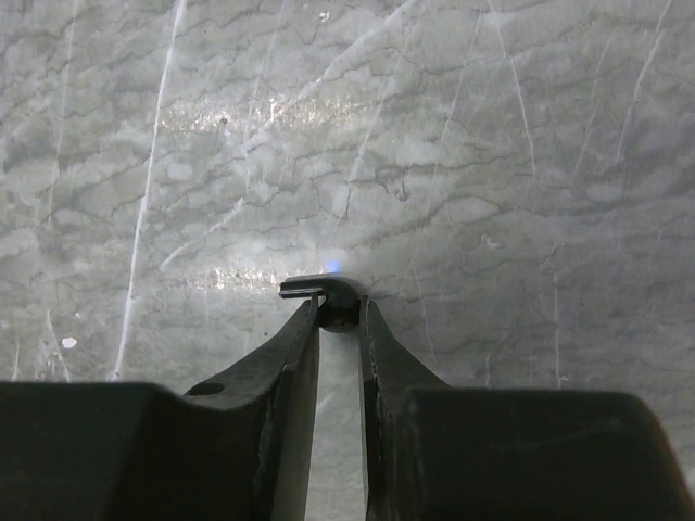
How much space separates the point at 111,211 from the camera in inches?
6.55

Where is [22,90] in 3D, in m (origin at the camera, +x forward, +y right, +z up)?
(0.162, -0.128, 0.064)

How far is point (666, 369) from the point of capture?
0.447 ft

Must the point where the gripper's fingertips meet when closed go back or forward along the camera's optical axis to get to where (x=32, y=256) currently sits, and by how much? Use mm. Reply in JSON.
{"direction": "forward", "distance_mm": 31}

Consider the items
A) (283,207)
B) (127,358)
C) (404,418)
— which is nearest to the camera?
(404,418)

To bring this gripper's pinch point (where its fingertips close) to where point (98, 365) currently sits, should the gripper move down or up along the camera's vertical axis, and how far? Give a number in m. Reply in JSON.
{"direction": "down", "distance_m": 0.029}

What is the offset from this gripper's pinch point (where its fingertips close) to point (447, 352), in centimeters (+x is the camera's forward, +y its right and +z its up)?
(0.2, 3.8, -1.5)

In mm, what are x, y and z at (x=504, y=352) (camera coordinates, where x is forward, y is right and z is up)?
(146, 51, -32)

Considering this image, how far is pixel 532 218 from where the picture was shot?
134 millimetres

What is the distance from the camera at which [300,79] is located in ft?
0.456

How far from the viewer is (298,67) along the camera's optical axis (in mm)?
138

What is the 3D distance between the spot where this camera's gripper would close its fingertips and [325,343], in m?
0.018

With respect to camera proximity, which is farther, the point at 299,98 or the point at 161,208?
the point at 161,208

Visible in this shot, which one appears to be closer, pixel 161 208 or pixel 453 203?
pixel 453 203

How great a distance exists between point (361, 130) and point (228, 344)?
0.318 ft

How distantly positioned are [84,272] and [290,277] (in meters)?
0.092

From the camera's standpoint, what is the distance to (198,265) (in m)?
0.164

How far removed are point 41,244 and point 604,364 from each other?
0.727 ft

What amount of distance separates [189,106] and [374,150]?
0.068m

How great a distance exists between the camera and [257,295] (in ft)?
0.529

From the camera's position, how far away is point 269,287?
15.9 centimetres

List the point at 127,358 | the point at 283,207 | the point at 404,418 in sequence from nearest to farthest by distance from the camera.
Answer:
the point at 404,418 < the point at 283,207 < the point at 127,358

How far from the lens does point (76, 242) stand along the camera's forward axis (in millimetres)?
174

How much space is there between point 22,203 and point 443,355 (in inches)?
7.10

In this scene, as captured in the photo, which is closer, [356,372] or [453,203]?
[453,203]

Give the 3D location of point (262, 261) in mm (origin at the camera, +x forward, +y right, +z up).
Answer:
(158, -34, -1)

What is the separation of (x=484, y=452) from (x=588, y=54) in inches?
5.05
